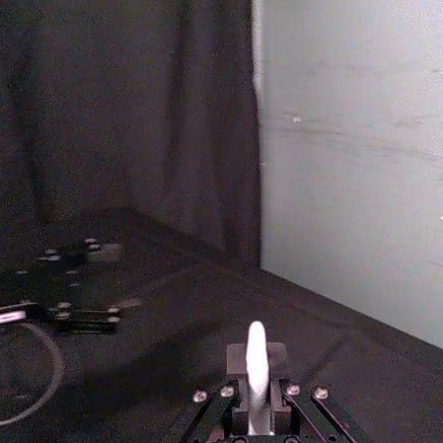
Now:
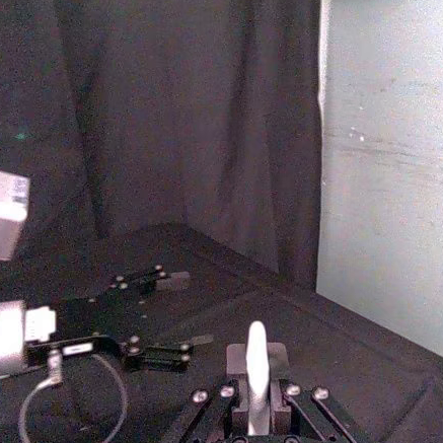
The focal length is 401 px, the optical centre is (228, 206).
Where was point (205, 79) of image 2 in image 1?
[142, 64]
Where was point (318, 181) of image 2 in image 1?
[258, 162]
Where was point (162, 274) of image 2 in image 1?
[94, 246]
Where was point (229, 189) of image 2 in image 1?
[173, 172]
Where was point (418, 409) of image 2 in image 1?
[335, 357]
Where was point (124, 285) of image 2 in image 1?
[55, 257]
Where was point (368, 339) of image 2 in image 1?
[296, 302]
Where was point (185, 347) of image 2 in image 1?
[113, 310]
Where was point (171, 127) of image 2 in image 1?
[111, 112]
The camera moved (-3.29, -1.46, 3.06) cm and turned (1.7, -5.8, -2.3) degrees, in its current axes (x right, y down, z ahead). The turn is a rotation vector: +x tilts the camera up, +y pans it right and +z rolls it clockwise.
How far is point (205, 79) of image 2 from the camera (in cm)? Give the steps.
Same point in image 1: (142, 64)
Lens distortion: small
Corrected for the turn = (142, 64) rotated by (-1.7, 5.8, 2.3) degrees = (190, 77)
Disparity in x = 190 − 205 = -15 px
Pixels from centre = 190 − 228 = -38 px
Depth = (focal length × move right − pixels from centre × move ahead) / disparity = (401 × (-3.29) − (-38) × 3.06) / (-15) = (-1319.29 − (-116.28)) / (-15) = -1203.01 / (-15) = 80.2 cm
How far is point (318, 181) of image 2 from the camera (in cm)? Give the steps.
Same point in image 1: (258, 162)
Lens distortion: small
Corrected for the turn = (258, 162) rotated by (-1.7, 5.8, 2.3) degrees = (301, 176)
Disparity in x = 301 − 318 = -17 px
Pixels from centre = 301 − 228 = 73 px
Depth = (focal length × move right − pixels from centre × move ahead) / disparity = (401 × (-3.29) − 73 × 3.06) / (-17) = (-1319.29 − 223.38) / (-17) = -1542.67 / (-17) = 90.7 cm
